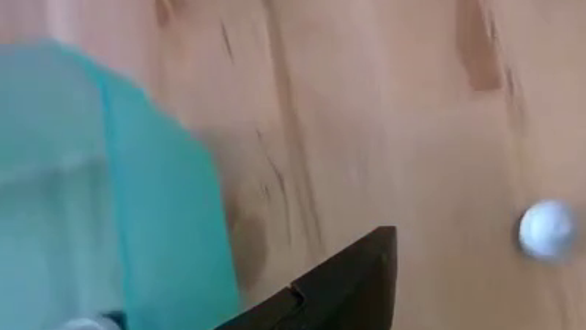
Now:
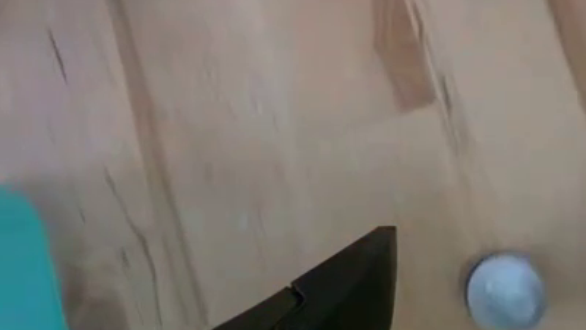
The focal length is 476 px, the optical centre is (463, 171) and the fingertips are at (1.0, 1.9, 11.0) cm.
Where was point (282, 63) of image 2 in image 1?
[385, 54]
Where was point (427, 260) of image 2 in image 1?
[486, 210]
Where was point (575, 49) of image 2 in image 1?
out of view
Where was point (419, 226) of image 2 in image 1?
[482, 183]
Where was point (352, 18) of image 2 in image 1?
[440, 19]
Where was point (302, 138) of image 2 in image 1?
[398, 110]
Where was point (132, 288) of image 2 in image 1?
[271, 212]
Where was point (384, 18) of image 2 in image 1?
[464, 18]
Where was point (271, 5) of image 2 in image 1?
[380, 9]
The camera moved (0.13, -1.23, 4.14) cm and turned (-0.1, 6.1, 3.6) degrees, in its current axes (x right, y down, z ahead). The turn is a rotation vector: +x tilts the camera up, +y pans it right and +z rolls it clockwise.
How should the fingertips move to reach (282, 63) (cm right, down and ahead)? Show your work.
Match in image 1: (385, 54)
Lens distortion: small
Corrected for the turn = (385, 54) rotated by (0.1, -6.1, -3.6) degrees = (324, 57)
Shift in x = 324 − 282 = 42 px
Pixels from centre = 324 − 463 = -139 px
Depth = (focal length × move right − pixels from centre × move ahead) ÷ shift = (476 × 0.13 − (-139) × 4.14) ÷ 42 = (61.88 − (-575.46)) ÷ 42 = 637.34 ÷ 42 = 15.2 cm
Right of the camera = (x − centre x) × depth ÷ focal length = (282 − 463) × 15.2 ÷ 476 = -5.8 cm
Down from the camera = (y − centre y) × depth ÷ focal length = (63 − 171) × 15.2 ÷ 476 = -3.4 cm
Offset = (right, down, depth) − fingertips = (-5.8, -3.4, 15.2) − (1.0, 1.9, 11.0) = (-6.8, -5.3, 4.2) cm
Between the fingers? no
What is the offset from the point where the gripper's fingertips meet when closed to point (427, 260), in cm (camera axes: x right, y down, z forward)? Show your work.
Match in image 1: (486, 210)
Lens distortion: small
Corrected for the turn = (486, 210) rotated by (0.1, -6.1, -3.6) degrees = (438, 209)
Shift in y = 209 − 260 = -51 px
Pixels from centre = 209 − 171 = 38 px
Depth = (focal length × move down − pixels from centre × move ahead) ÷ shift = (476 × (-1.23) − 38 × 4.14) ÷ (-51) = (-585.48 − 157.32) ÷ (-51) = -742.8 ÷ (-51) = 14.6 cm
Right of the camera = (x − centre x) × depth ÷ focal length = (427 − 463) × 14.6 ÷ 476 = -1.1 cm
Down from the camera = (y − centre y) × depth ÷ focal length = (260 − 171) × 14.6 ÷ 476 = 2.7 cm
Offset = (right, down, depth) − fingertips = (-1.1, 2.7, 14.6) − (1.0, 1.9, 11.0) = (-2.1, 0.8, 3.6) cm
Between the fingers? no
